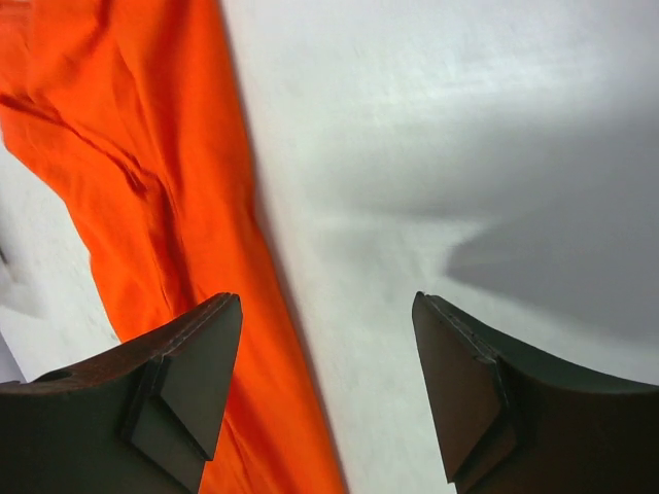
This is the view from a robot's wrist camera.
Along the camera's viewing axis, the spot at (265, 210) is 19.5 centimetres out.
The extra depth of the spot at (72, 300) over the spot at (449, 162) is 25.4 centimetres.
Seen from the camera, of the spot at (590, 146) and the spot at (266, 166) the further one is the spot at (266, 166).
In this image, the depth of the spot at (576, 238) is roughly 12.4 centimetres.
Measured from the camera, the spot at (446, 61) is 12.5 centimetres away.
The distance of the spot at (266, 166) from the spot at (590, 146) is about 12.5 centimetres.
